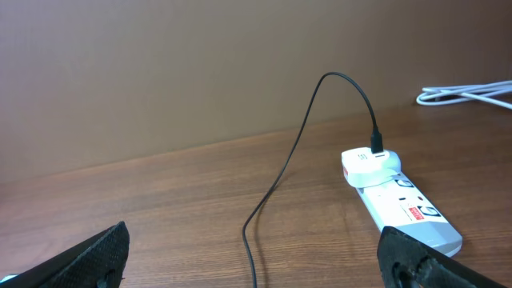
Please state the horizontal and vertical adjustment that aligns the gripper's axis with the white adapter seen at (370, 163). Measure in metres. The sideways and vertical offset from the gripper's axis to the white adapter seen at (370, 163) is 0.15 metres right and 0.09 metres down.
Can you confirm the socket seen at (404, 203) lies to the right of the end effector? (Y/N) Y.
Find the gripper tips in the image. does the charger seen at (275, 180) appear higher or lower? The charger seen at (275, 180) is higher in the image.
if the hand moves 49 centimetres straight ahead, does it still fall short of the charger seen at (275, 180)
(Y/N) N.
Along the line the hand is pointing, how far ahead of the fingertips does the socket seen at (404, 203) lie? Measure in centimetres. 17 centimetres or so.
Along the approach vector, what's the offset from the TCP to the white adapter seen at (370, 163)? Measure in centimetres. Approx. 22 centimetres.
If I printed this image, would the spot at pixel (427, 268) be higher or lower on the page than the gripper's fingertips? The spot at pixel (427, 268) is lower in the image.
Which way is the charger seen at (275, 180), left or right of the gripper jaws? For the charger seen at (275, 180), it's right.
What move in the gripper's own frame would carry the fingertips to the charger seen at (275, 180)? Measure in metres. Measured from the fingertips in gripper coordinates, the charger seen at (275, 180) lies 0.04 metres right, 0.17 metres down and 0.31 metres forward.
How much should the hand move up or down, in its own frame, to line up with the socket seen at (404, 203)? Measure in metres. The up/down move of the end effector in its own frame that lines it up with the socket seen at (404, 203) is 0.12 metres down.
